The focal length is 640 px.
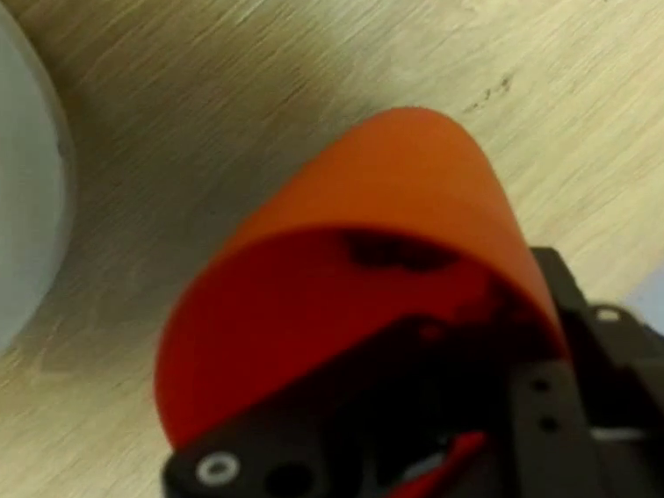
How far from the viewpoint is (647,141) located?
0.376 m

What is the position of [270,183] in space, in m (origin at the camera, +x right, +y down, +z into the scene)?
(-0.025, -0.028, 0.273)

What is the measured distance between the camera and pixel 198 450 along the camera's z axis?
0.092 m

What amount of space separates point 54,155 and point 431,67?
0.170m

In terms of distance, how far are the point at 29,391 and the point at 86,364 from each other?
0.024 meters

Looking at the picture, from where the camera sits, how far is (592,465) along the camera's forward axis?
7.7 cm

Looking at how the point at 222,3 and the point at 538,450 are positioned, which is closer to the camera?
the point at 538,450

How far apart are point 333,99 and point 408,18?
45 millimetres

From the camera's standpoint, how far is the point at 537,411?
0.090 metres

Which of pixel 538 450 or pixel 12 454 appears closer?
pixel 538 450

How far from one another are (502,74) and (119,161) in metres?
0.173

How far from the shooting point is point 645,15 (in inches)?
12.29

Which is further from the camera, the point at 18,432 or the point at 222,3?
the point at 18,432

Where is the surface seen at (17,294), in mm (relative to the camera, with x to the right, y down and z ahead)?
(-76, 11, 166)

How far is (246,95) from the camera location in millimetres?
245

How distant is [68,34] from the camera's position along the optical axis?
0.207 m

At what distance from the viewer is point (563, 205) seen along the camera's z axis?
0.375m

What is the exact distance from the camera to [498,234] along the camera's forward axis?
0.411 ft

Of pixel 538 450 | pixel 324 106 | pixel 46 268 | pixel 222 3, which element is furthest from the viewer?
pixel 324 106

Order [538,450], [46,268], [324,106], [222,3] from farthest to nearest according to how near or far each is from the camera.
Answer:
[324,106], [222,3], [46,268], [538,450]

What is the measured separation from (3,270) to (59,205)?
0.084 ft

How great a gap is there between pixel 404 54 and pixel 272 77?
5.8cm

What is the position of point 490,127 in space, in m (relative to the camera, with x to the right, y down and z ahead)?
(0.079, -0.060, 0.312)
